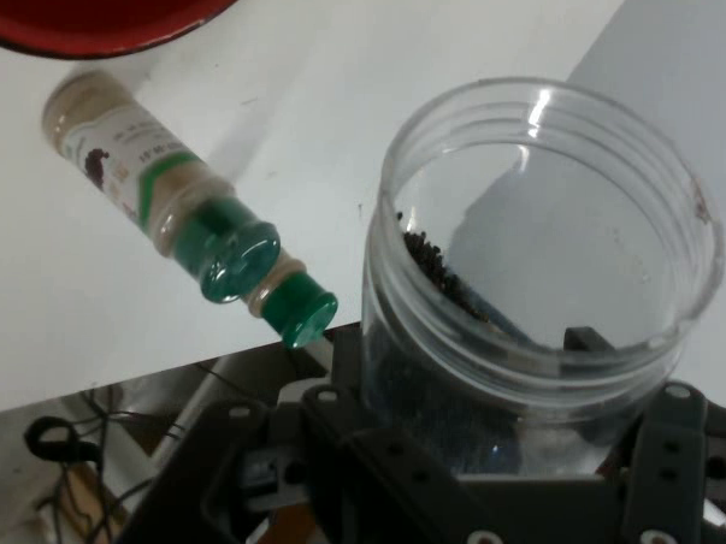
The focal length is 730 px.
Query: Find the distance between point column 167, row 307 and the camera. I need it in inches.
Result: 18.2 inches
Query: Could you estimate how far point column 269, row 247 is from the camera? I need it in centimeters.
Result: 27.1 centimeters
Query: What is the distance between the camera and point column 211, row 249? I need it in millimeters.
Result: 259 millimeters
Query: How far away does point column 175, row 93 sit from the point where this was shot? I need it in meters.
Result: 0.337 meters
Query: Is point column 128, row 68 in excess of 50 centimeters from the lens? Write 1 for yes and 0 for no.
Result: 0
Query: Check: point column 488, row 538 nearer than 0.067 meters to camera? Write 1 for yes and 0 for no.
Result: 0
